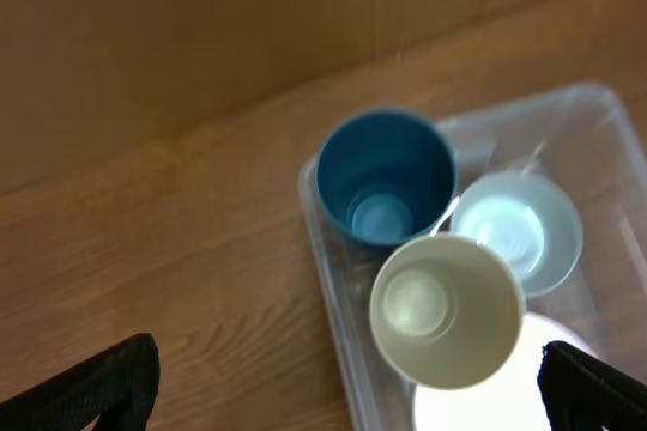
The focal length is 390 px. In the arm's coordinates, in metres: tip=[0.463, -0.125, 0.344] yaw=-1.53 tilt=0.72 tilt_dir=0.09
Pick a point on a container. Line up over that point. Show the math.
Container: at (629, 299)
Where the gripper would land: (365, 329)
Offset right in the image ≈ 0.261 m
Offset up in the image ≈ 0.029 m
Image right, in the arm's axes = (cos(yaw), sin(yaw)) = (cos(-1.53), sin(-1.53)) = (0.041, -0.999)
Image up, in the arm's axes = (-sin(yaw), cos(yaw)) = (0.999, 0.041)
Move = offset right × image right + offset up × image up = 0.261 × (0.041, -0.999) + 0.029 × (0.999, 0.041) = (0.040, -0.260) m
New position = tip + move = (0.463, -0.125) + (0.040, -0.260) = (0.503, -0.385) m
Length of the move = √(0.040² + (-0.260)²) = 0.263 m
Lined up before moving (within 0.02 m)? 0.263 ≥ 0.02, so no
